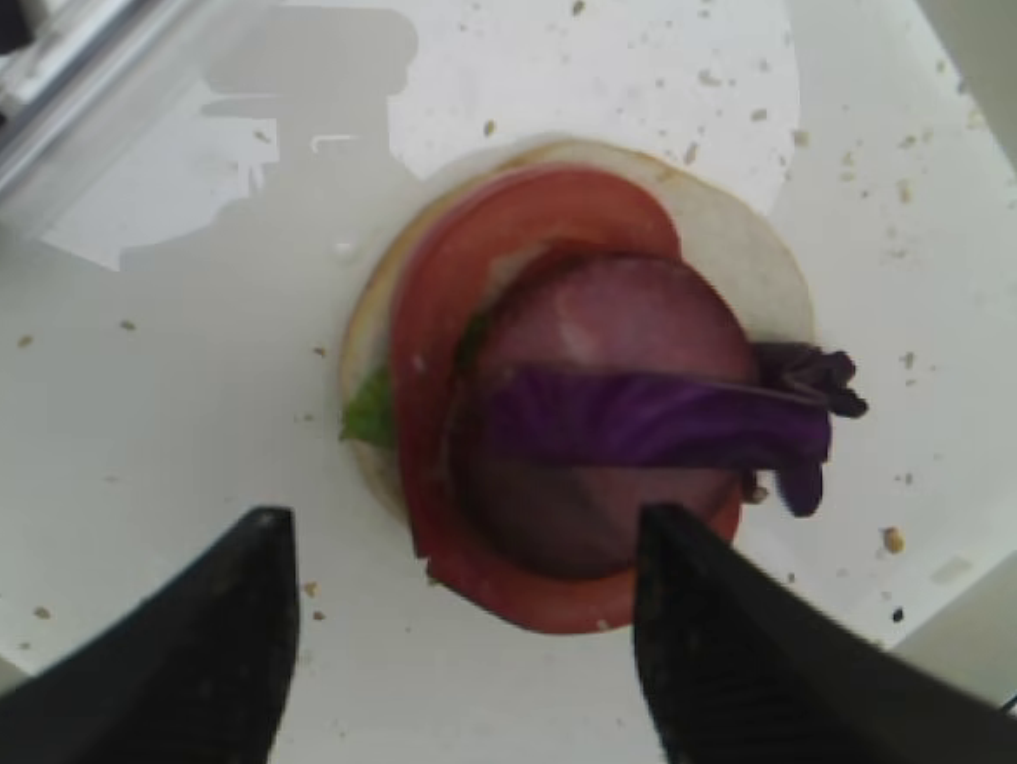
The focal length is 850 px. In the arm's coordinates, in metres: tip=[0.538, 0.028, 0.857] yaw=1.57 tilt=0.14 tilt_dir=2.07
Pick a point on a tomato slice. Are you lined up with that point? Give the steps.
Tomato slice: at (548, 206)
Going straight down, the gripper lands at: (444, 474)
Error right in the image ≈ 0.020 m
Error up in the image ≈ 0.046 m
Image right, in the arm's axes = (cos(yaw), sin(yaw)) = (cos(1.57), sin(1.57)) = (0.001, 1.000)
Image up, in the arm's axes = (-sin(yaw), cos(yaw)) = (-1.000, 0.001)
Move = error right * image right + error up * image up = 0.020 * (0.001, 1.000) + 0.046 * (-1.000, 0.001) = (-0.046, 0.020) m
Goal = tip + move = (0.538, 0.028) + (-0.046, 0.020) = (0.492, 0.048) m
Distance to move = sqrt((-0.046)^2 + 0.020^2) = 0.050 m
Lined up (within 0.02 m)? 0.050 >= 0.02, so no
